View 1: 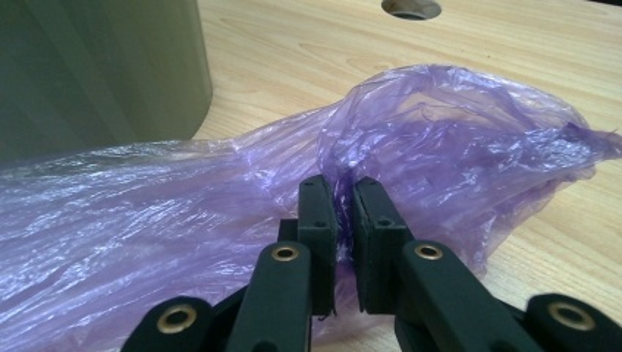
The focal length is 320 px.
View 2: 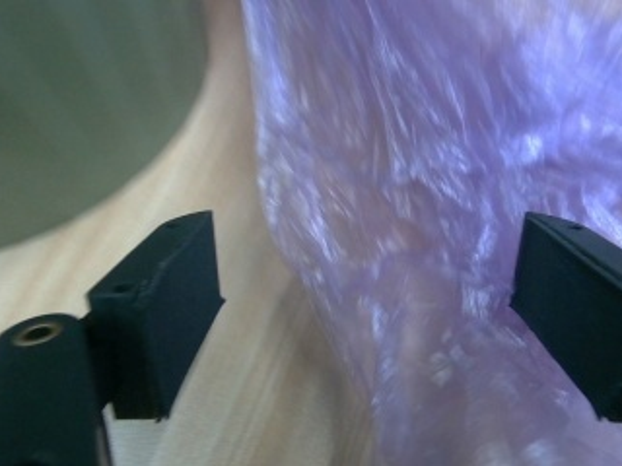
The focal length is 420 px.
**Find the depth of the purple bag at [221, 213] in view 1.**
12.7 centimetres

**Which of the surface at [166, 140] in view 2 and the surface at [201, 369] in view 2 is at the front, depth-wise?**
the surface at [201, 369] in view 2

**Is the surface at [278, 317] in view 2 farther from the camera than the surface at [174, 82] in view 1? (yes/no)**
no

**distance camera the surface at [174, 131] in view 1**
15.9 centimetres

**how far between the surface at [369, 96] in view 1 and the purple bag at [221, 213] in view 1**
9.3 centimetres

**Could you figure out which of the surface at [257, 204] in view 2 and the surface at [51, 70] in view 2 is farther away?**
the surface at [257, 204] in view 2

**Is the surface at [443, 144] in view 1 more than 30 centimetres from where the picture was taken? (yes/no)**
no

